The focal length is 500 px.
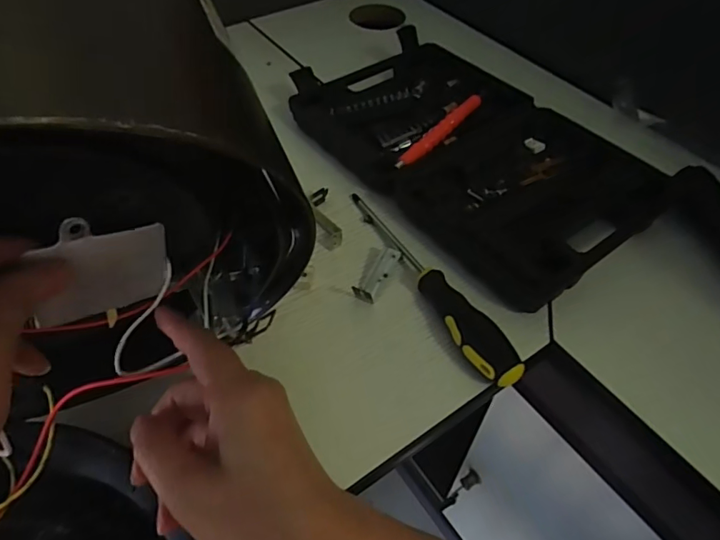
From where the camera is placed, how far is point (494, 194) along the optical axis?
47.0cm

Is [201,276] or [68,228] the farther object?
[201,276]

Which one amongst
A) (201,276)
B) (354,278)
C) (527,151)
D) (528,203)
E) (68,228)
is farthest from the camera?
(527,151)

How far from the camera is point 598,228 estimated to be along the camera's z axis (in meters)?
0.43

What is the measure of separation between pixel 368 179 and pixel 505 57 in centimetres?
31.8

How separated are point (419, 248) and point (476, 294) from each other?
66 mm

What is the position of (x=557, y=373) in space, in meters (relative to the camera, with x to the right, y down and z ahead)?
(0.152, 0.080, 0.388)

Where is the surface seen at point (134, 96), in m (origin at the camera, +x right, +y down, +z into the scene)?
(-0.099, -0.076, 0.221)

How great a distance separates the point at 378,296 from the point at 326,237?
7.6 cm

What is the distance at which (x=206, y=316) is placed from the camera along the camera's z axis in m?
0.27

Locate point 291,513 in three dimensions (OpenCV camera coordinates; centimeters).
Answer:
(-2.8, 10.0, 20.7)

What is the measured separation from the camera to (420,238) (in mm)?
442

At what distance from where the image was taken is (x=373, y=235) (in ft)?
1.47

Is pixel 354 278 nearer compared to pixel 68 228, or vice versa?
pixel 68 228

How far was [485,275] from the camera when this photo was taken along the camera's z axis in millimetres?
402

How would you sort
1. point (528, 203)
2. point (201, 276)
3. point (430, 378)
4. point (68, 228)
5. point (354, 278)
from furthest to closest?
point (528, 203) > point (354, 278) > point (430, 378) > point (201, 276) > point (68, 228)

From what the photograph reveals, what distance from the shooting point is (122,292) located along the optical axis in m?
0.25

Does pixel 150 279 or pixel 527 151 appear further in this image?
pixel 527 151

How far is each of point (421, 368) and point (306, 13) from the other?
1.879 feet

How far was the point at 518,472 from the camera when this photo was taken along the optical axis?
587 millimetres

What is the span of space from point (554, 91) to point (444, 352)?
0.39 m

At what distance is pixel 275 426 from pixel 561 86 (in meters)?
0.54

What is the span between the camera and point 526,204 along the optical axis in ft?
1.50
